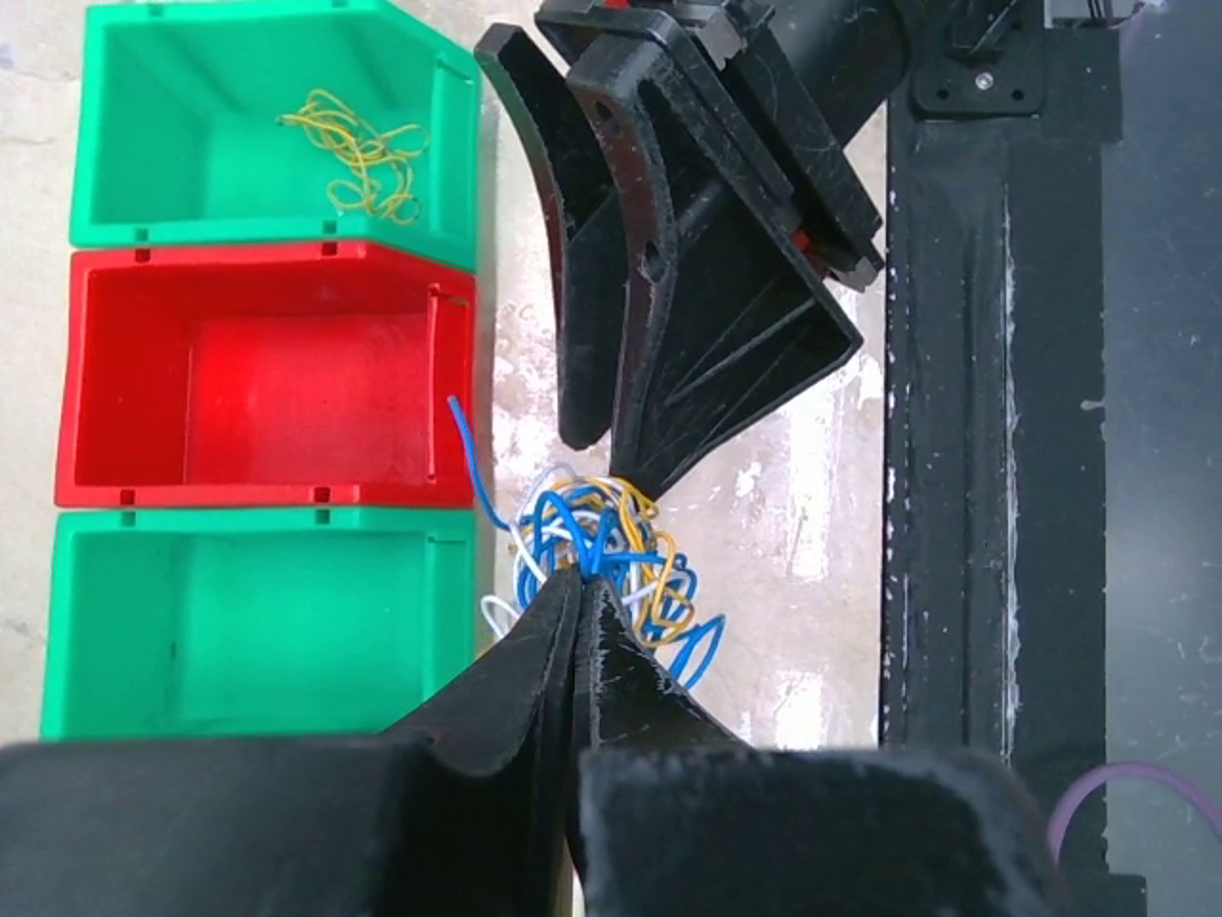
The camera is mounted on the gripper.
gripper opening for the red plastic bin at <243, 373>: 12 cm.
the red plastic bin at <243, 373> maximum length: 18 cm.
